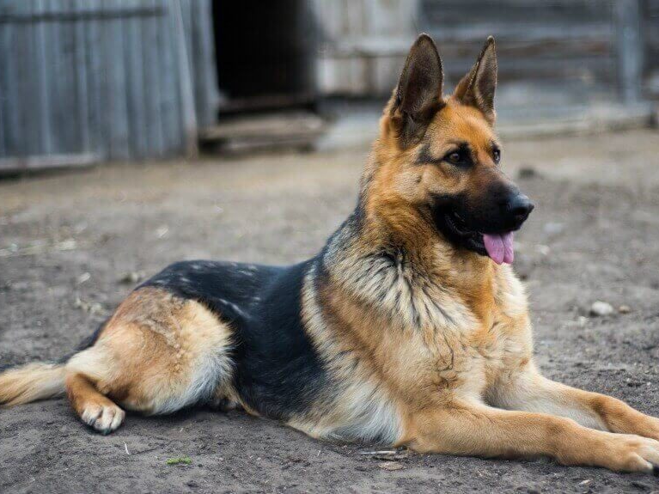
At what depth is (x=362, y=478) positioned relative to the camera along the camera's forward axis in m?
3.24

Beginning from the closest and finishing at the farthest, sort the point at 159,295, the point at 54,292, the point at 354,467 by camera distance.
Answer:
the point at 354,467 → the point at 159,295 → the point at 54,292

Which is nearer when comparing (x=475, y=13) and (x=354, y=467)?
(x=354, y=467)

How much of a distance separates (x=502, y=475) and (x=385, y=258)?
115cm

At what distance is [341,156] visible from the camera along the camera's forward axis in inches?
467

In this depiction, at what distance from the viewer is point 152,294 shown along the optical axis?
4140 mm

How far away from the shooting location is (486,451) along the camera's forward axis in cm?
330

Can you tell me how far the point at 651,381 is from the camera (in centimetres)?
407

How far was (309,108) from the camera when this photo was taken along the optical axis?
1332 cm

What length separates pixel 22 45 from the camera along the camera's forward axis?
10.9 metres

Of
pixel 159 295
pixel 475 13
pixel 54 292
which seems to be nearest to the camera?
pixel 159 295

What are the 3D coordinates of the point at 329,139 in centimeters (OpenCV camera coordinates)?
(0, -179, 1243)

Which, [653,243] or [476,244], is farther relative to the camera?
[653,243]

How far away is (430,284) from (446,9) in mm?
10166

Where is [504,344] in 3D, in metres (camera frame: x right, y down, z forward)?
(0.85, 0.47, 3.57)

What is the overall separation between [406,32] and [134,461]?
10.4 meters

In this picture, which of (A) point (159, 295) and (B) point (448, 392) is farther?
(A) point (159, 295)

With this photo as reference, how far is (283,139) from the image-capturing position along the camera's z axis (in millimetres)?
12411

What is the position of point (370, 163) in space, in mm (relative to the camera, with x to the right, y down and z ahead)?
(215, -433, 3861)

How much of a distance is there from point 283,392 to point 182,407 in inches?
22.8

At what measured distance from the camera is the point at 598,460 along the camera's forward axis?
3.11 meters

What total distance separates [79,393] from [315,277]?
136 cm

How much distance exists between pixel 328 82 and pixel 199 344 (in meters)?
8.91
